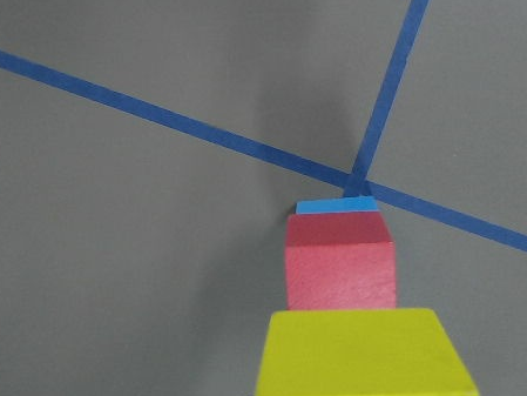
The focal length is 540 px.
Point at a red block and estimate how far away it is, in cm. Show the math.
Location: (339, 257)
Endpoints: (285, 262), (393, 259)
Apparent size = sqrt((393 - 285)**2 + (262 - 259)**2) = 108 px
Real size ~ 4.8 cm
Depth = focal length * real size / apparent size = 540 * 4.8 / 108 = 24.0 cm
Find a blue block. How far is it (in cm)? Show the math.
Location: (350, 203)
Endpoints: (296, 207), (375, 203)
Apparent size = sqrt((375 - 296)**2 + (207 - 203)**2) = 79 px
Real size ~ 4.8 cm
Depth = focal length * real size / apparent size = 540 * 4.8 / 79 = 32.8 cm
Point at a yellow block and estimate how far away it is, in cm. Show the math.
Location: (329, 360)
Endpoints: (263, 359), (459, 359)
Apparent size = 459 - 263 = 196 px
Real size ~ 5.2 cm
Depth = focal length * real size / apparent size = 540 * 5.2 / 196 = 14.3 cm
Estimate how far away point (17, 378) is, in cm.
35.6
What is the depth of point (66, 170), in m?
0.34
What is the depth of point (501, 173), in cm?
34.0
